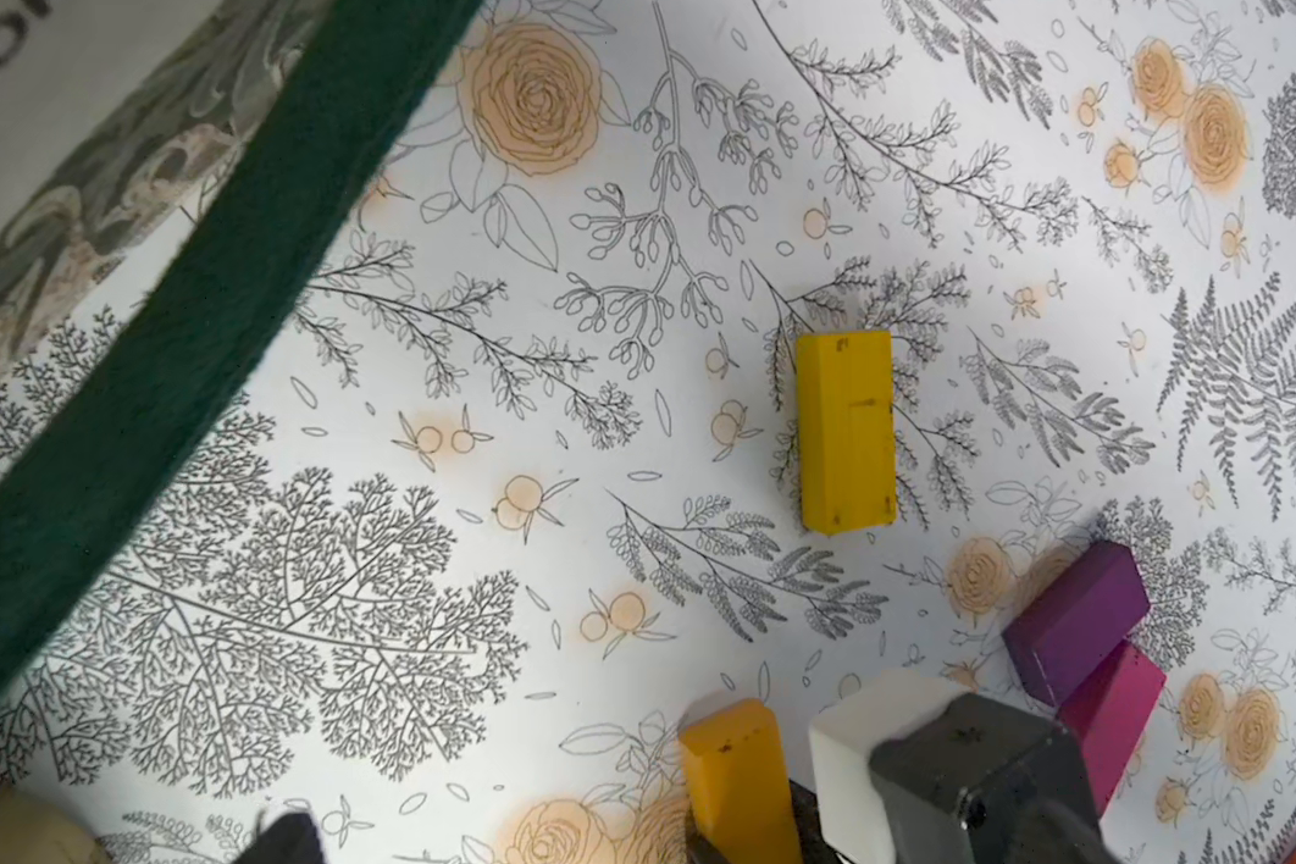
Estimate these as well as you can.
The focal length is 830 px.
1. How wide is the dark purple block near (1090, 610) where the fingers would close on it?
3.2 cm
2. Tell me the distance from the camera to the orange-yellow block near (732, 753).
25.2 cm
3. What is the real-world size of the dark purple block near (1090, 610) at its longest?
6.2 cm
